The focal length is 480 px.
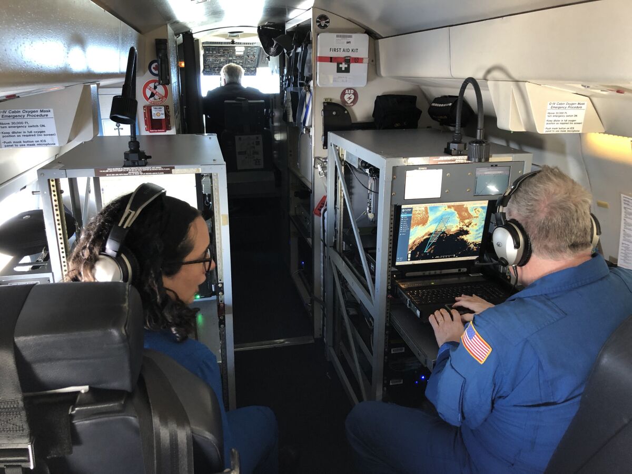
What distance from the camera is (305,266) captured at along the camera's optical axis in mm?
4738

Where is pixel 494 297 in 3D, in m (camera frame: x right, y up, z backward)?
(0.89, -0.30, -2.39)

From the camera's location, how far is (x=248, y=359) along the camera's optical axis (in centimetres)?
376

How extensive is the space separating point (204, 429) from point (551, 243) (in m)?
1.37

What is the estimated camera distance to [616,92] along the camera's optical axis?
1833 millimetres

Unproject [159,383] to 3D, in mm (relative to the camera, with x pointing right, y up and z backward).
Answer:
(-313, -293, -962)

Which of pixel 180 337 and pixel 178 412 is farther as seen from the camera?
pixel 180 337

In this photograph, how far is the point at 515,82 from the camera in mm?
2162

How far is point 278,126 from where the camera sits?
5.72m

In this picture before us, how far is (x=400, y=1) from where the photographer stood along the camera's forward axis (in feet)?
8.46

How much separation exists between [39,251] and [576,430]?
283 centimetres

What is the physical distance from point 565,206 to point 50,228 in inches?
81.2

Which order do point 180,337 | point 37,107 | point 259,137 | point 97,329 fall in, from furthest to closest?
point 259,137, point 37,107, point 180,337, point 97,329

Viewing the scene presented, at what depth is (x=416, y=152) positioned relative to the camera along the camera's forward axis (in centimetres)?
235

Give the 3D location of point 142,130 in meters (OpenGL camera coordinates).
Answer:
(-1.63, 1.00, -4.55)

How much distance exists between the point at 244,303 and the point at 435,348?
274 centimetres

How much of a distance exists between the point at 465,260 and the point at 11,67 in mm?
2214

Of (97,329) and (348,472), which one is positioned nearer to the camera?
(97,329)

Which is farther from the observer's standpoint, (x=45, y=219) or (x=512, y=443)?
(x=45, y=219)

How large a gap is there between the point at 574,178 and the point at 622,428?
1602 millimetres

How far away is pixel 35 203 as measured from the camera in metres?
4.20

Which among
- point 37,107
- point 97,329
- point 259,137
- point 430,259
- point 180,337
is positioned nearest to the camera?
point 97,329

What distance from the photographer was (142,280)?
1.61 metres
